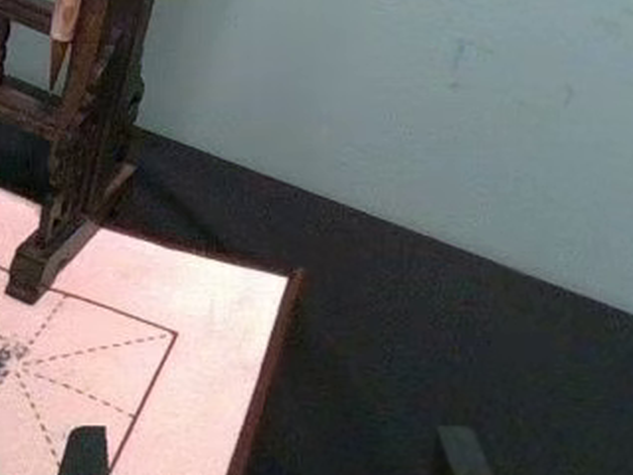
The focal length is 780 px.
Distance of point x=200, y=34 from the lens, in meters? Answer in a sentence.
Looking through the camera, point x=200, y=34 is about 0.427 meters away.

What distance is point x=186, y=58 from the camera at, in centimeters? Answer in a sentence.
Point x=186, y=58 appears at a camera distance of 43.4 centimeters.

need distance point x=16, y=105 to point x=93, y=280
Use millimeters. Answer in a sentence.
Between point x=16, y=105 and point x=93, y=280, the distance is 83 millimeters.

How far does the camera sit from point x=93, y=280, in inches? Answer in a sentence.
Point x=93, y=280 sits 13.2 inches from the camera.

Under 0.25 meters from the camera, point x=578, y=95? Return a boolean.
false

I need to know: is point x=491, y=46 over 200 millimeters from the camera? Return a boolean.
true

